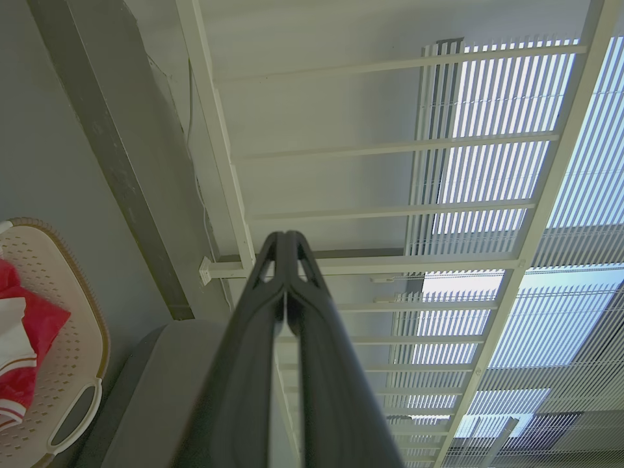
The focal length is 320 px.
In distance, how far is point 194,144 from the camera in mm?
1007

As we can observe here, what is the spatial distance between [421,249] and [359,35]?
0.696 meters

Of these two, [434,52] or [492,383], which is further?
[492,383]

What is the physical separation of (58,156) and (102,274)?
26.8cm

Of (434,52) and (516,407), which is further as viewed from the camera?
(516,407)

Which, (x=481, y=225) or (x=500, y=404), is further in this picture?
(x=500, y=404)

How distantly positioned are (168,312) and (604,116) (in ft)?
4.763

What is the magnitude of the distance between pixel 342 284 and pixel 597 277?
3.156 feet

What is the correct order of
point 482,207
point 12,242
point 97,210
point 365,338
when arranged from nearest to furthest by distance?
1. point 12,242
2. point 97,210
3. point 482,207
4. point 365,338

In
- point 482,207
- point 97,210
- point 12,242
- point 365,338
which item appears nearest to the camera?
point 12,242

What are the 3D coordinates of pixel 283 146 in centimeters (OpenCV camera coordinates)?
(-9.6, -29.6, 106.3)

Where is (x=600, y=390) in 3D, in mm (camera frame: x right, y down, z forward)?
(1444, 783, 1700)

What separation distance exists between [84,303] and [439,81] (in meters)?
0.944

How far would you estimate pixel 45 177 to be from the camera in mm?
518

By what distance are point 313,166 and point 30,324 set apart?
2.779 ft

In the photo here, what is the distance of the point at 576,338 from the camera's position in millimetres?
1478

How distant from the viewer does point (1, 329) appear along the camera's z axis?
1.167 feet

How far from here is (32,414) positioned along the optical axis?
0.398m

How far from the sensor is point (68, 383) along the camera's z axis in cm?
45.0

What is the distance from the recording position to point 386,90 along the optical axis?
94.6 centimetres

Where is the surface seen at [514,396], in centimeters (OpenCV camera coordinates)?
(101.8, 82.0, 171.5)

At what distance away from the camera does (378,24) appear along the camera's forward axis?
0.814 m

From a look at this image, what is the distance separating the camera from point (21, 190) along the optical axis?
468 mm
